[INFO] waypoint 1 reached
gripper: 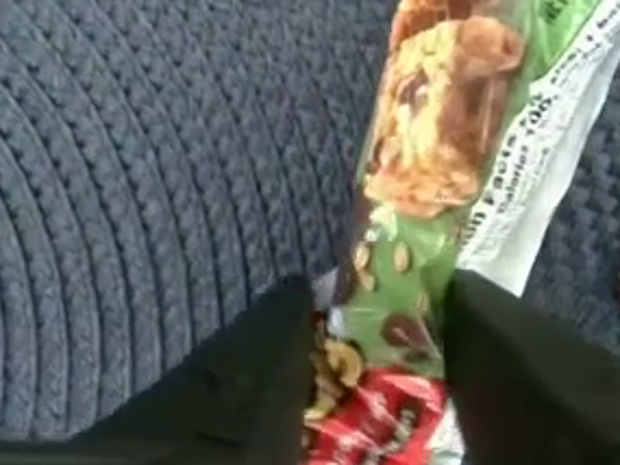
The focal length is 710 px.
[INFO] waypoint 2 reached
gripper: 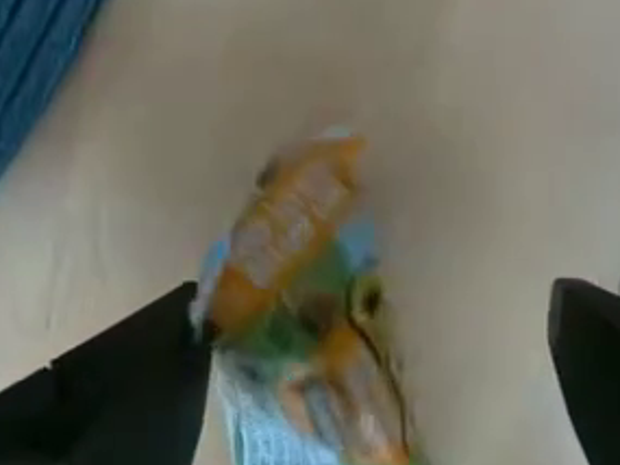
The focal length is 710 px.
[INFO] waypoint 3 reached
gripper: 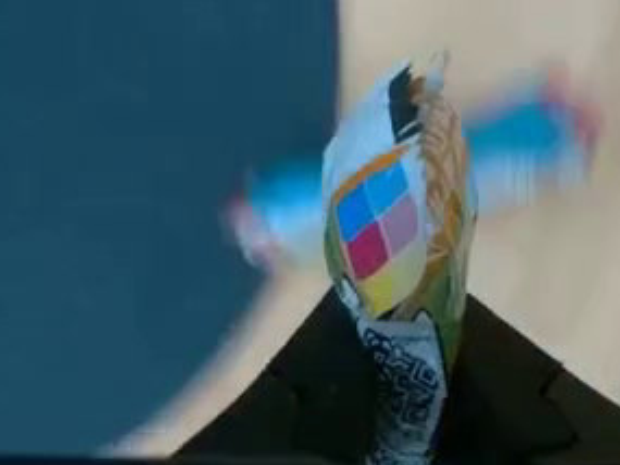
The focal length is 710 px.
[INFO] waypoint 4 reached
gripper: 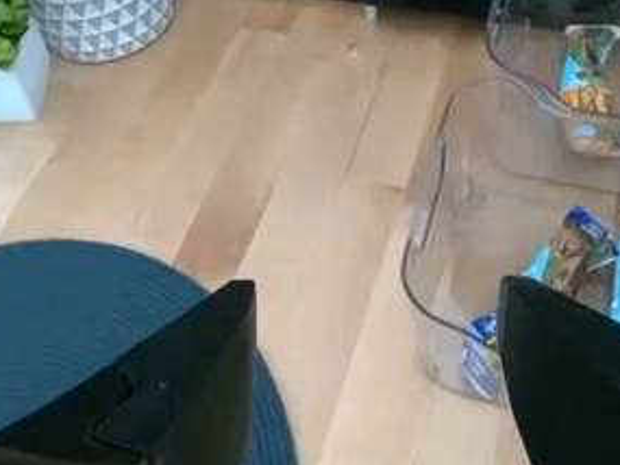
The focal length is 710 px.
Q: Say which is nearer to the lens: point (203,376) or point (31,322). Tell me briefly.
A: Point (203,376), it seems.
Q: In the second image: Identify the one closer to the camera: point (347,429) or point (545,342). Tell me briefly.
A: Point (347,429) is in front.
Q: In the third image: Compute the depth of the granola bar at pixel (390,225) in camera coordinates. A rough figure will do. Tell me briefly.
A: 8 centimeters or so.
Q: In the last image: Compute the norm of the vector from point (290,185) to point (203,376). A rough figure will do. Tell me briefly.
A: 45 centimeters or so.
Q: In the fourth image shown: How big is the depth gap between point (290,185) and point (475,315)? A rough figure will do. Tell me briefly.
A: Depth difference is 7 centimeters.
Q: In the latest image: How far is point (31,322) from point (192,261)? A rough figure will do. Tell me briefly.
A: Roughly 12 centimeters.
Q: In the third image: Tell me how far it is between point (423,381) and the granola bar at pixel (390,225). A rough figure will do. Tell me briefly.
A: The distance is about 2 centimeters.
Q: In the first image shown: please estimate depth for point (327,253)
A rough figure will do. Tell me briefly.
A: 12 centimeters.
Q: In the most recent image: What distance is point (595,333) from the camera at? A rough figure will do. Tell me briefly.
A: The depth is 8 centimeters.
